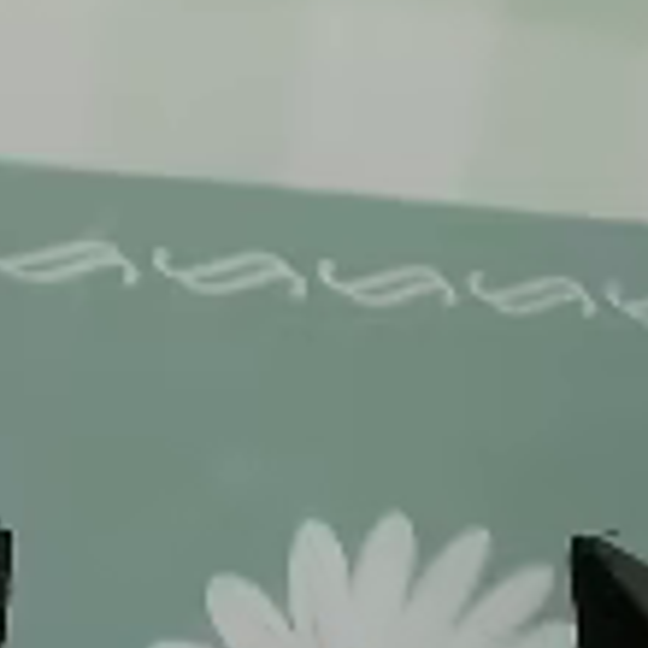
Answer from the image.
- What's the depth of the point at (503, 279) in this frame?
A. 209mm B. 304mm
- B
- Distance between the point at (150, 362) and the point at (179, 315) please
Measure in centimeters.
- 1.1cm
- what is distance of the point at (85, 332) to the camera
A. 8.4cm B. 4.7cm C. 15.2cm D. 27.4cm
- D
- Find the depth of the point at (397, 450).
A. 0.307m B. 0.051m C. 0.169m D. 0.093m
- A
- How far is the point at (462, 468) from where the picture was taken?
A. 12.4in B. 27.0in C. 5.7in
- A
